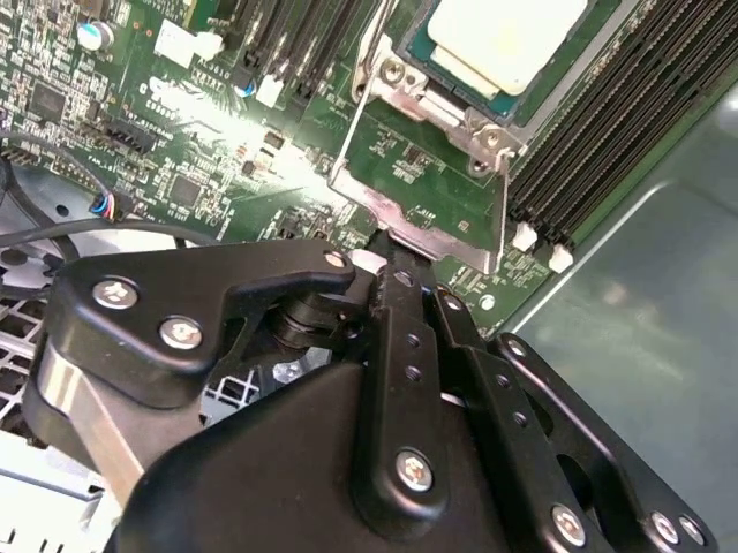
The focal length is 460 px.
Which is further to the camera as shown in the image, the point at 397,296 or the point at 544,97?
the point at 544,97

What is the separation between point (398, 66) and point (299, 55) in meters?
0.036

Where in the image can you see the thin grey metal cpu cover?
(432, 230)

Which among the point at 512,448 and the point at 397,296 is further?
the point at 397,296

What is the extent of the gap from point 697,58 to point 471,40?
85 millimetres

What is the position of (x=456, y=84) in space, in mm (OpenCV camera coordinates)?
(33, -69, 166)

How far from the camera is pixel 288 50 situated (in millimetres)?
162

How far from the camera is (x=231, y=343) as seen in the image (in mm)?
95

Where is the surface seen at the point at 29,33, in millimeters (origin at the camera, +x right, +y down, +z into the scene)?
(-121, -86, 162)

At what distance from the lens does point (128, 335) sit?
6.4 cm

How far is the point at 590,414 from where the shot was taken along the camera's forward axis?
0.104 m

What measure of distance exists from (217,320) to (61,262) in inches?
7.89

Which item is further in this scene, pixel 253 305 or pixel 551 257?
pixel 551 257

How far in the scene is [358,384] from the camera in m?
0.083

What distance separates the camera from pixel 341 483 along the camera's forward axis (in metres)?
0.063

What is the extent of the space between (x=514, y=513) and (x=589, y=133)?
0.518 feet

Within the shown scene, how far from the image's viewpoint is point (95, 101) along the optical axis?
17.3 cm

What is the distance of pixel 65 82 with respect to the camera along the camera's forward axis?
171 millimetres
